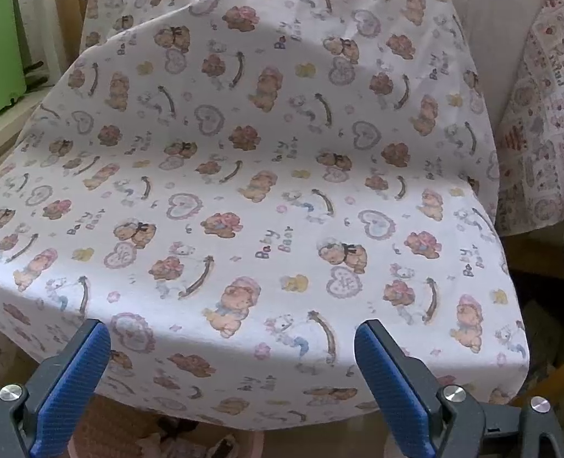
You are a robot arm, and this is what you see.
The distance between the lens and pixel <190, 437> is 479mm.
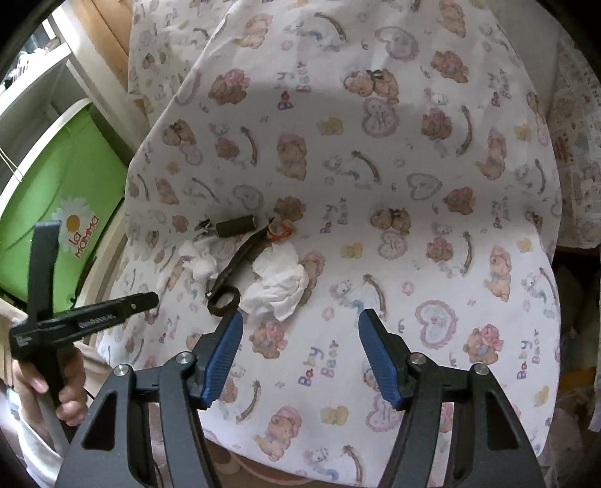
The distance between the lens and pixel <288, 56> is 118mm.
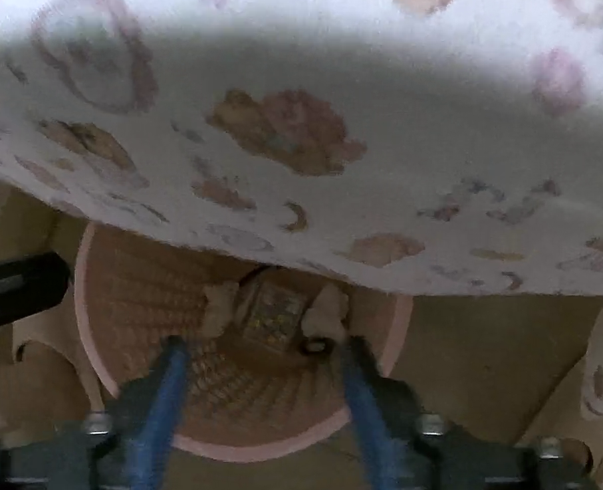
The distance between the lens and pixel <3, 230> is 389mm.
